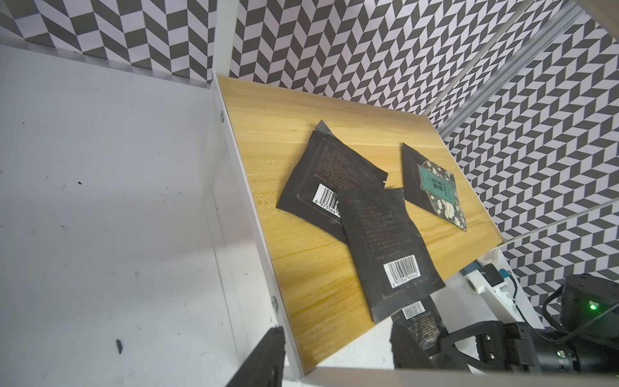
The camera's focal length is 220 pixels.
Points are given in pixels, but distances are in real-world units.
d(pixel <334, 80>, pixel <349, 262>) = 43.6 cm.
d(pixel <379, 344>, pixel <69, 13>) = 57.3 cm.
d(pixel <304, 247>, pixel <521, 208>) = 77.6 cm.
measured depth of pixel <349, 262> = 14.9 cm.
